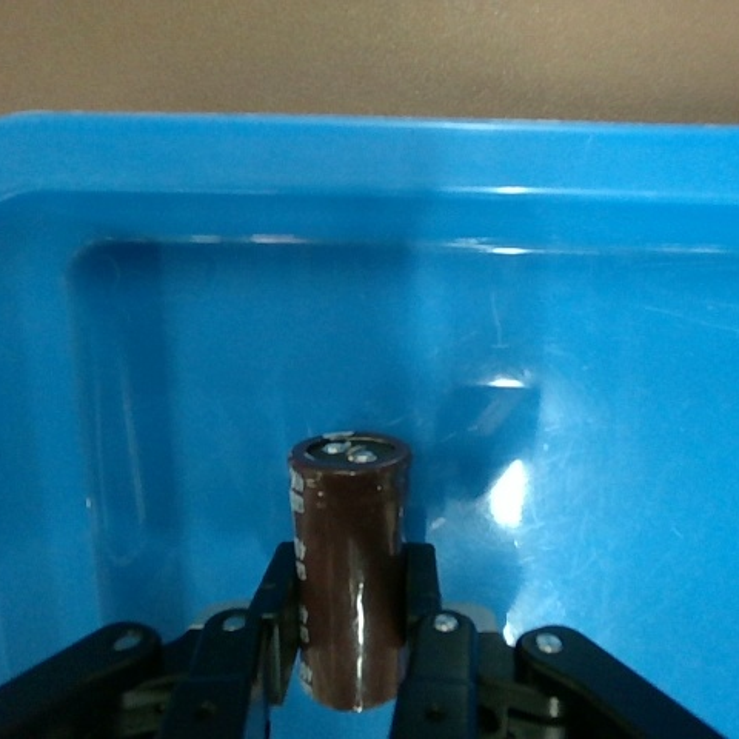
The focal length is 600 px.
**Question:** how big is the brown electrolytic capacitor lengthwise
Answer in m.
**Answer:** 0.07 meters

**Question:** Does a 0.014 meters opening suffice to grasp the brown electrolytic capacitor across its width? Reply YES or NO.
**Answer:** NO

